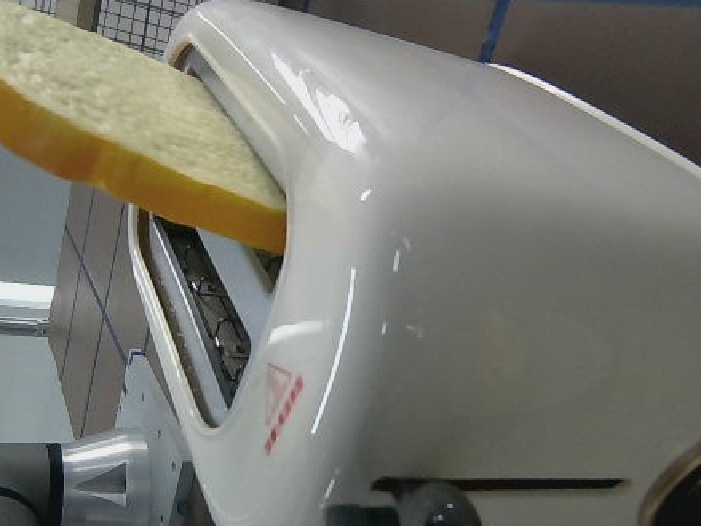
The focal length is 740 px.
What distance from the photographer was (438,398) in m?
0.16

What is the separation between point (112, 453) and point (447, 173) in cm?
69.8

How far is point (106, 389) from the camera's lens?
1.03m

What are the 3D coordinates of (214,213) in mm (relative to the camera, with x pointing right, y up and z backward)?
(-36, 13, -195)

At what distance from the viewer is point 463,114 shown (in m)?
0.21

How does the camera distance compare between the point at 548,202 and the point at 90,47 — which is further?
the point at 90,47

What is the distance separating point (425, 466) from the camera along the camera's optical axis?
6.60 inches

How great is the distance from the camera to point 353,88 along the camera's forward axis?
20.0 cm

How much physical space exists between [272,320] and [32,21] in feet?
0.41

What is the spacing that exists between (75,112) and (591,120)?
185 mm

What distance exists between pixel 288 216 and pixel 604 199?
82 millimetres

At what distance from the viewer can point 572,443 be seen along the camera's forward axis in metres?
0.18

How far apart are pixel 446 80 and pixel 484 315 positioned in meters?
0.11

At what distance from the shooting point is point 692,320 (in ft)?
0.64

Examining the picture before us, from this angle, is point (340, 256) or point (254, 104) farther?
point (254, 104)

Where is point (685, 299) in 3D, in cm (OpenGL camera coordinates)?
(8.4, -0.9, -19.2)

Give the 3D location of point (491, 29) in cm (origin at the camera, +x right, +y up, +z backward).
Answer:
(7.1, 11.8, -38.6)

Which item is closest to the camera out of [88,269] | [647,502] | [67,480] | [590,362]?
[590,362]

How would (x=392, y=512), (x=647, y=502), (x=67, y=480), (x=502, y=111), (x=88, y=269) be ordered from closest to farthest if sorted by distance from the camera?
(x=392, y=512) < (x=647, y=502) < (x=502, y=111) < (x=67, y=480) < (x=88, y=269)

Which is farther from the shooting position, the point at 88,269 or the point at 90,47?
the point at 88,269

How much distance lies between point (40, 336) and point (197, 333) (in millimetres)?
1507

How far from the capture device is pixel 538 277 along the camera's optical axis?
170mm

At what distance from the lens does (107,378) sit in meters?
1.03
